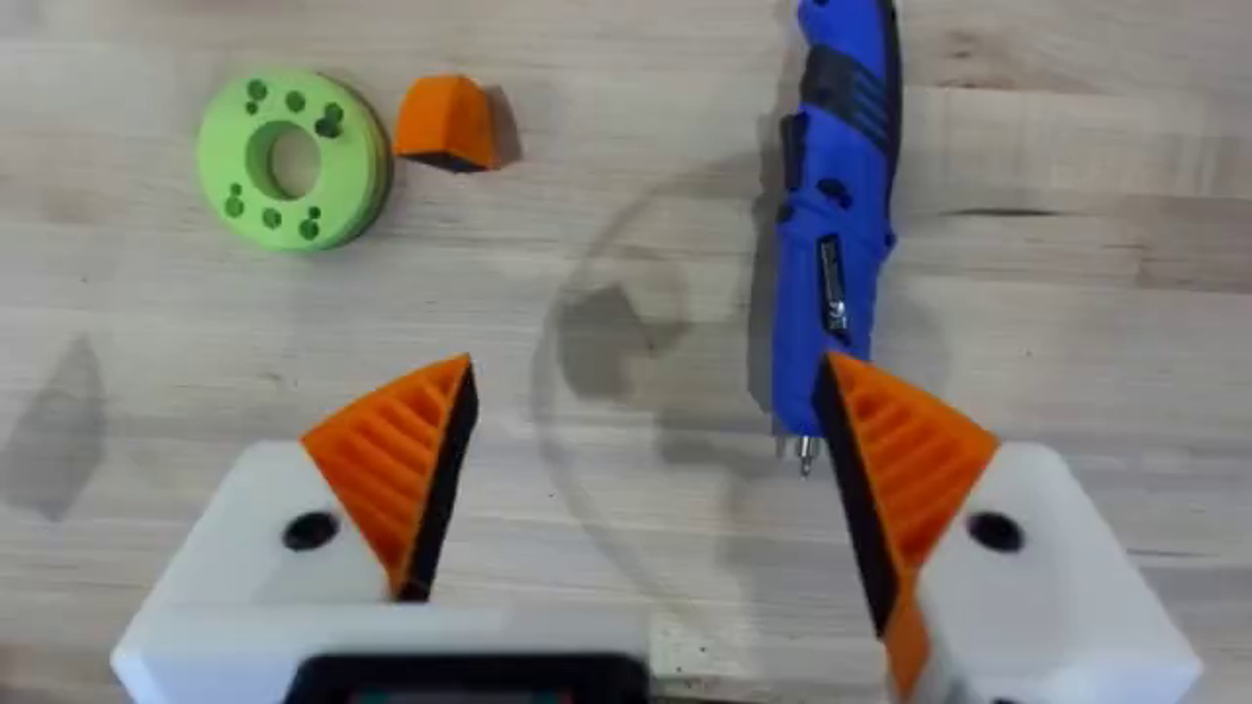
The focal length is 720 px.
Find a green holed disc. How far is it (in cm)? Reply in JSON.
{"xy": [276, 100], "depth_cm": 34.2}
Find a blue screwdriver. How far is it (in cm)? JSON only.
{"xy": [842, 135], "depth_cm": 31.7}
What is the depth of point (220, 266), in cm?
37.7
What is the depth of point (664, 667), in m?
0.400
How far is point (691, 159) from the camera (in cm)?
35.8
